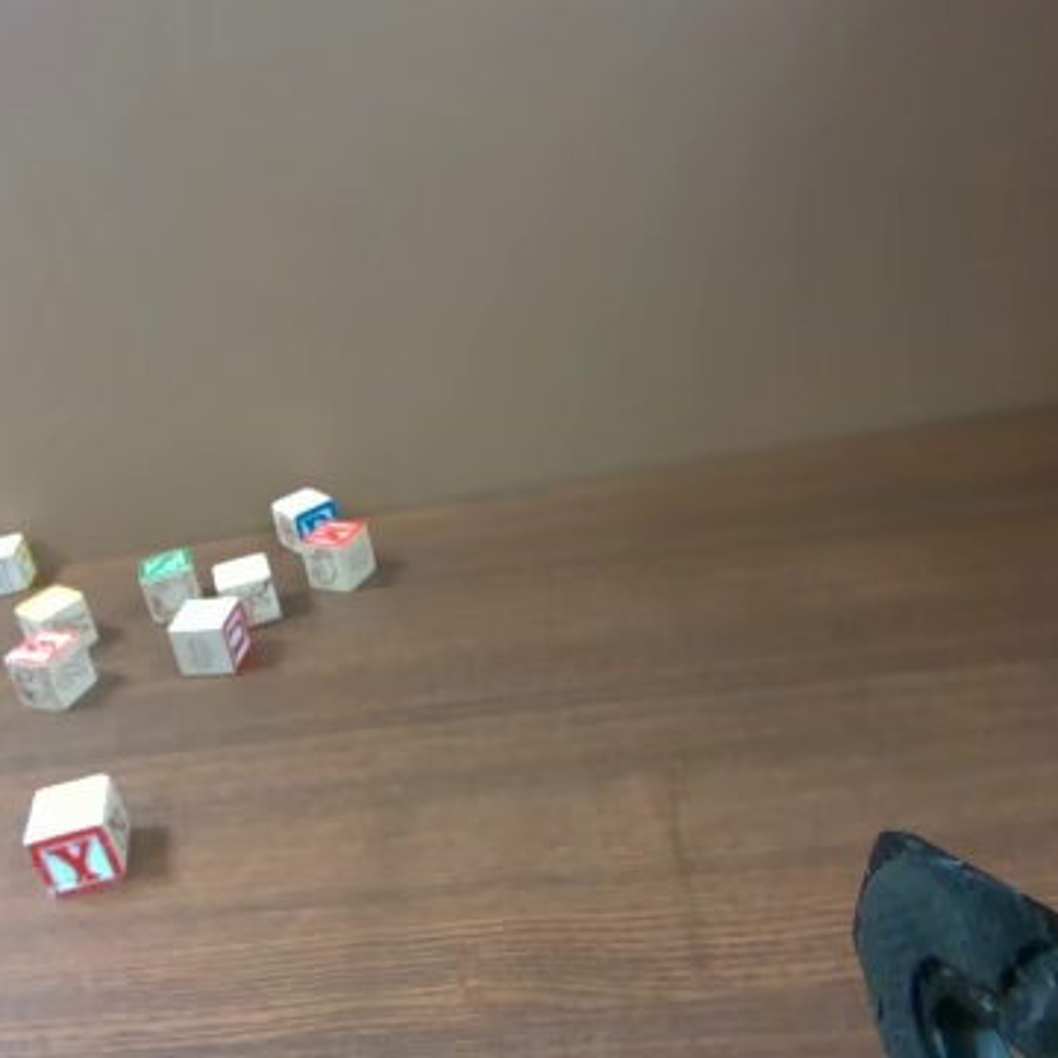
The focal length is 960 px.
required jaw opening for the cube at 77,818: 36mm
